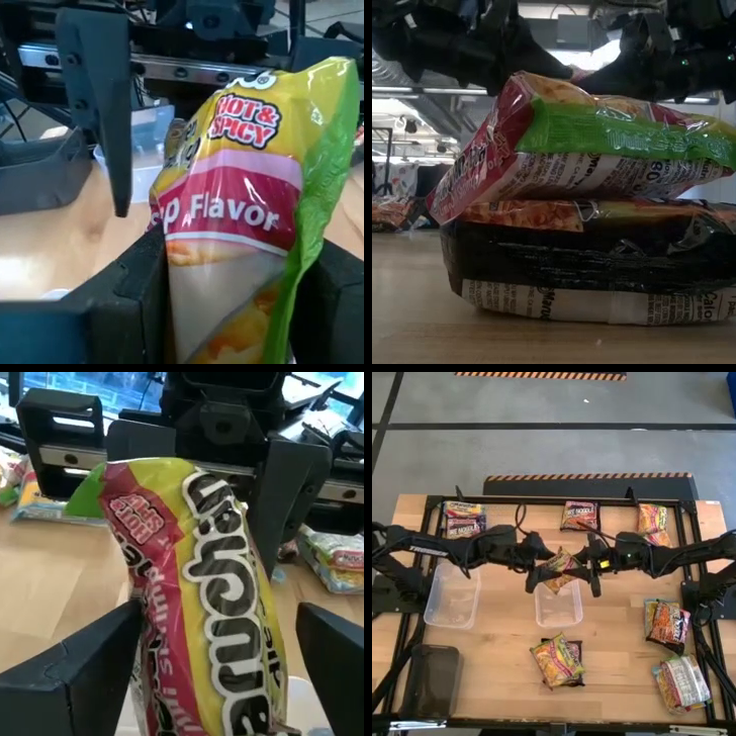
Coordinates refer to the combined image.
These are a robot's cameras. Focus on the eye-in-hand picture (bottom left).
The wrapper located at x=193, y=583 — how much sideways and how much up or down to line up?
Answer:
Left: 1 cm / up: 2 cm.
